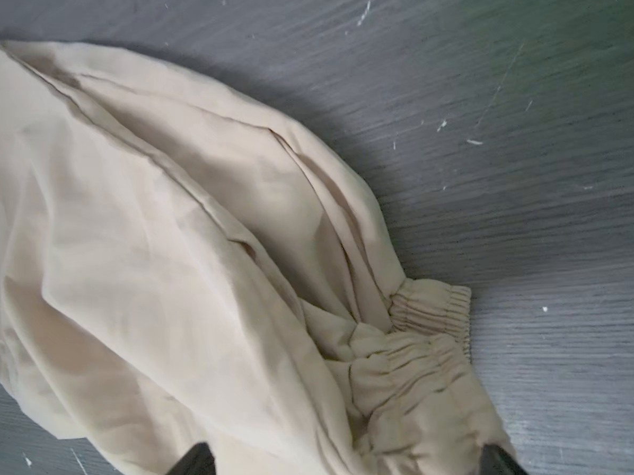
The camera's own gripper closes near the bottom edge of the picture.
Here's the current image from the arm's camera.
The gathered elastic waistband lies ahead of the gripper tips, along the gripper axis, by 3 in.
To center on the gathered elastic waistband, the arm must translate right.
